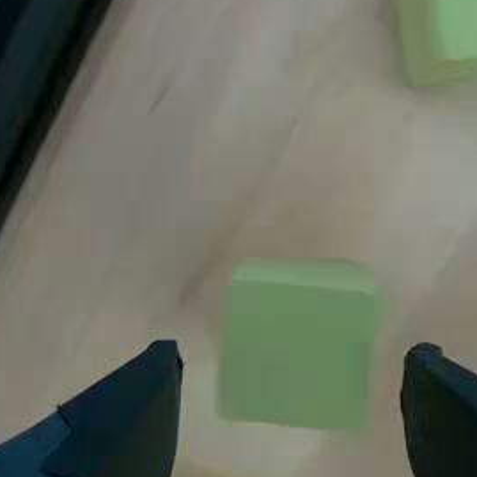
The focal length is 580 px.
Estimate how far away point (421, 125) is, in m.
0.131
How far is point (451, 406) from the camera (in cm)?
8.1
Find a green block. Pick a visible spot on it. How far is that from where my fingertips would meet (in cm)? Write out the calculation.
Where the fingertips would meet: pixel (290, 369), depth: about 11.0 cm
Green block: pixel (300, 305), depth: about 11.4 cm
Forward = object depth - fingertip depth = 11.4 - 11.0 = 0.4 cm
Right of the fingertips: about 0.2 cm
Down from the fingertips: about -1.2 cm
Distance = sqrt(forward^2 + right^2 + down^2) = sqrt(0.4^2 + 0.2^2 + (-1.2)^2) = 1.3 cm
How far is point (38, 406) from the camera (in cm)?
15.7
